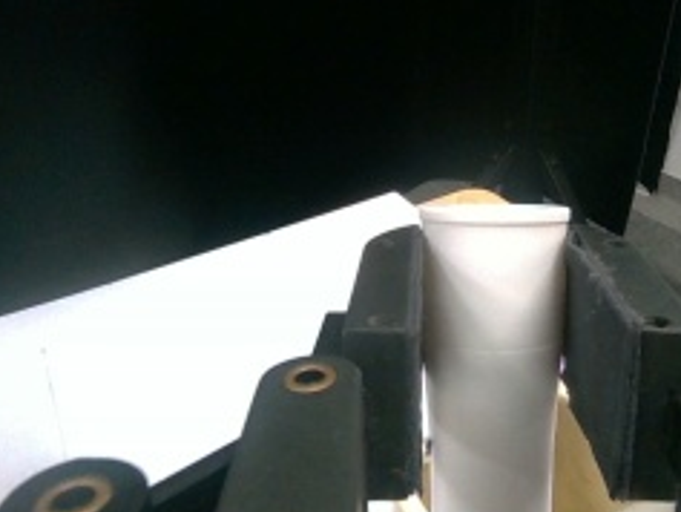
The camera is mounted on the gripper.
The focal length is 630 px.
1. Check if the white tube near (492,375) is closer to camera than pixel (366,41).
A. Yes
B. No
A
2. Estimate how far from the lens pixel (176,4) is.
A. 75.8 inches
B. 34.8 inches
B
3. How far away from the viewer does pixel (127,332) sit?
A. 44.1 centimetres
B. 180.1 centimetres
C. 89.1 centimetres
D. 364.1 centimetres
A
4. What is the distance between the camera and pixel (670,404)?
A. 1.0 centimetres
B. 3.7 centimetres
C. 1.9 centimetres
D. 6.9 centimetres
D
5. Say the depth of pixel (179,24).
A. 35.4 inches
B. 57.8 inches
A
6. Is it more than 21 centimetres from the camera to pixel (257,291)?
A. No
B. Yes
B
